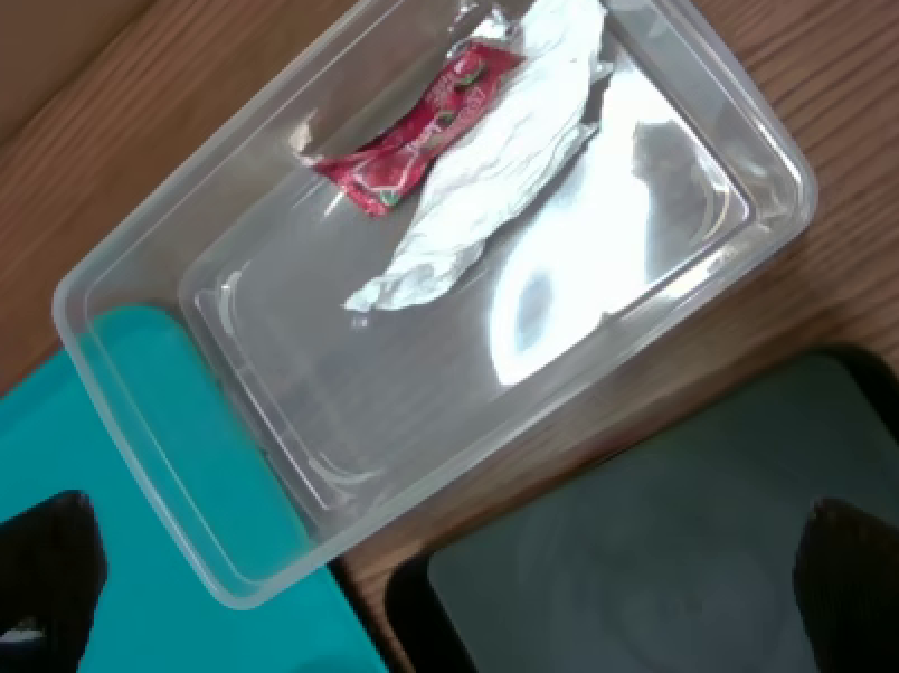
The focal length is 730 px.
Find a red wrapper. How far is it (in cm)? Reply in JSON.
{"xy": [374, 173], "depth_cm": 38.8}
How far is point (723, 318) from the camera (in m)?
0.368
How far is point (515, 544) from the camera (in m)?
0.393
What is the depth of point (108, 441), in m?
0.481
